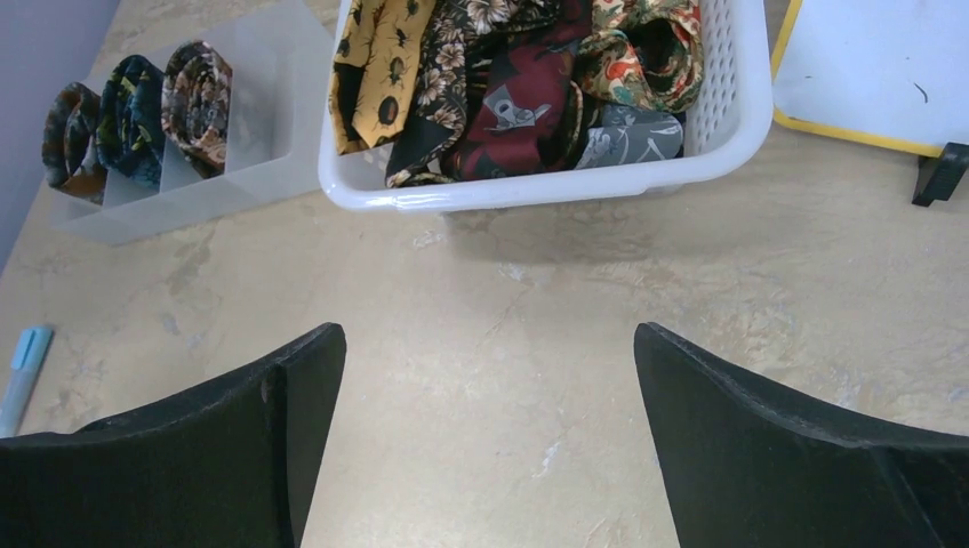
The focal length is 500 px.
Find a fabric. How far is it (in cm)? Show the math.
Location: (197, 86)
Edge pixels: (190, 162), (200, 40)
Apparent span = √((200 − 190)² + (162 − 40)²) = 122 px
Actual span ≈ 11.3 cm
Depth = focal length × actual span / apparent span = 500 × 11.3 / 122 = 46.3 cm
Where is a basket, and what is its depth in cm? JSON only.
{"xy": [728, 117], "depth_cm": 26.4}
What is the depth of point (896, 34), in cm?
26.8
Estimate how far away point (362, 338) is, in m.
0.398
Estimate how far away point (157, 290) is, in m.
0.484
